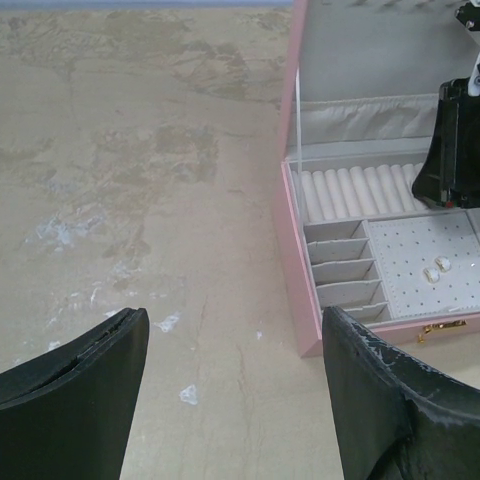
required lateral move for the box lid: Right.
fingers to the box lid forward along the tool axis: 11 inches.
